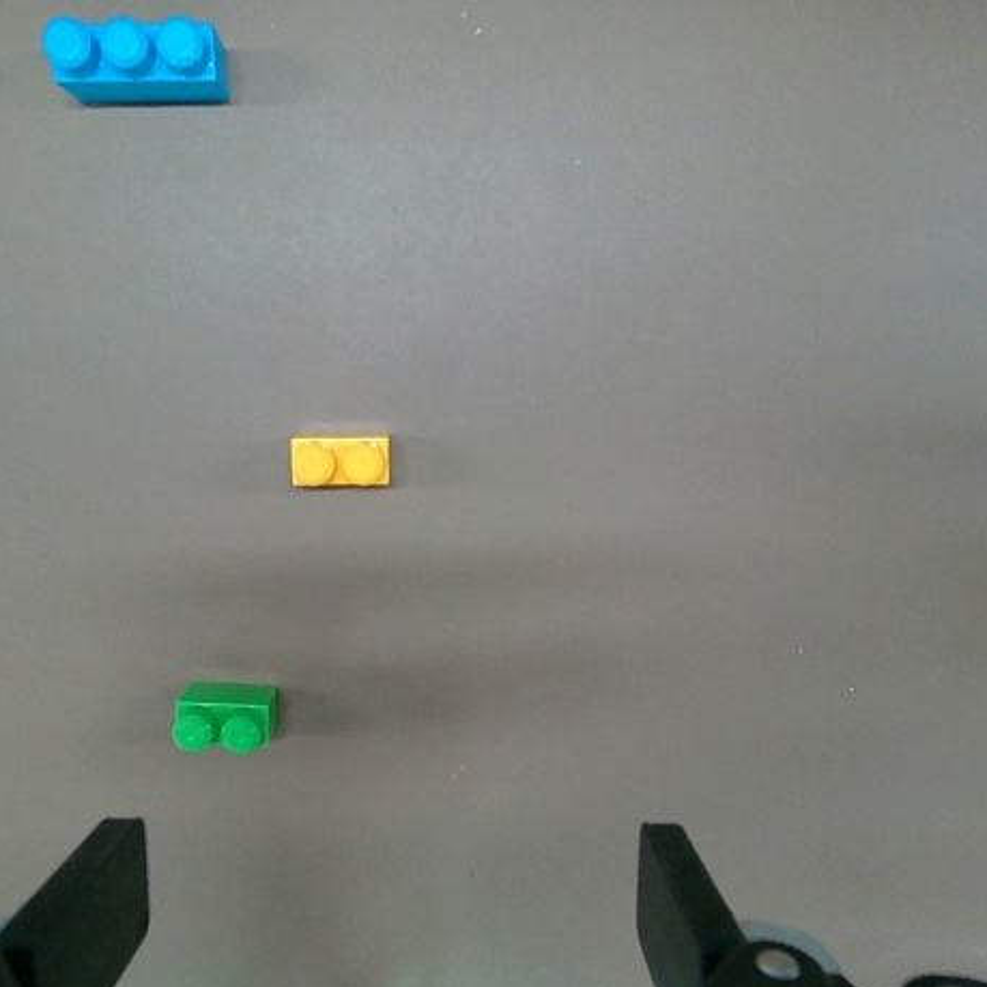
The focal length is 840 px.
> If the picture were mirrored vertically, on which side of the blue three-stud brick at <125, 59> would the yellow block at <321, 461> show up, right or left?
right
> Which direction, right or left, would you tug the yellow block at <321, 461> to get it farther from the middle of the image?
left
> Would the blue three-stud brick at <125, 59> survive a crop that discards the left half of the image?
no
